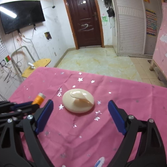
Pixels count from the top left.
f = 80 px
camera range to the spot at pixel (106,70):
142.5 centimetres
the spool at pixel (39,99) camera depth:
15.2 centimetres
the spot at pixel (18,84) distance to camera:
81.8 centimetres
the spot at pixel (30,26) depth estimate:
84.4 centimetres
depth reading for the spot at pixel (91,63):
168.1 centimetres
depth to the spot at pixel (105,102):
16.7 centimetres
